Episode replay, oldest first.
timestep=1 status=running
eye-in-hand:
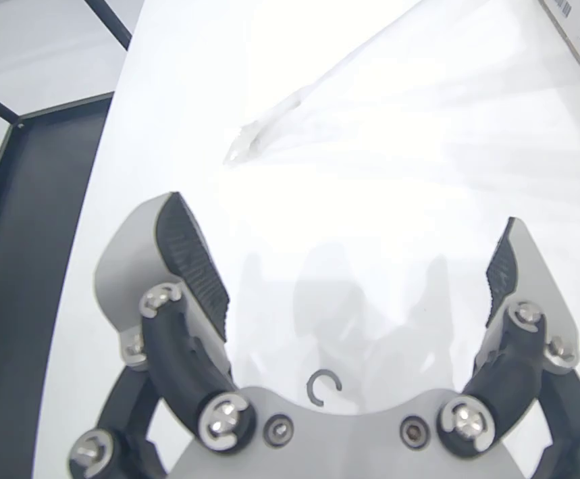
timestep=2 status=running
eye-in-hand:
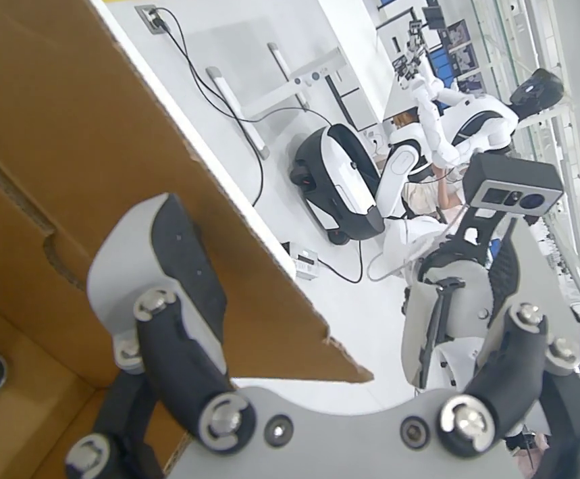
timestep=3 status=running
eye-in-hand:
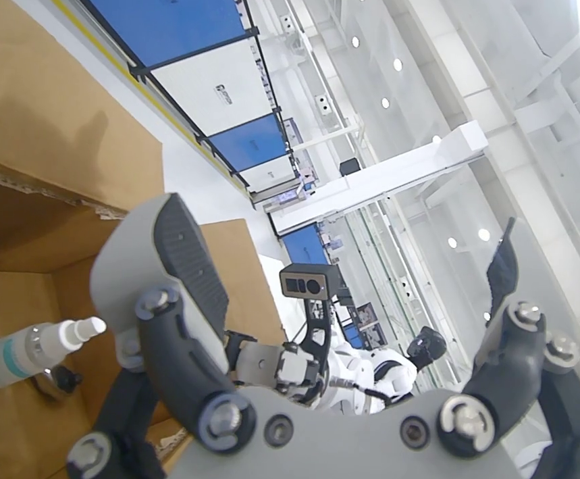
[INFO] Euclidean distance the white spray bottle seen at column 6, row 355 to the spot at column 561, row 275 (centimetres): 574.3
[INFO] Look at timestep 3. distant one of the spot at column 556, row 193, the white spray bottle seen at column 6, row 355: spot at column 556, row 193
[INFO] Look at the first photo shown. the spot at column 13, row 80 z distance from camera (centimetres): 152.9
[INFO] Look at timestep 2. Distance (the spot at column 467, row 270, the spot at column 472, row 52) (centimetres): 692.9
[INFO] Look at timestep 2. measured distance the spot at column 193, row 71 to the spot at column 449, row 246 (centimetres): 152.7
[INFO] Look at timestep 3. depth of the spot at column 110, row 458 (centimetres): 7.8
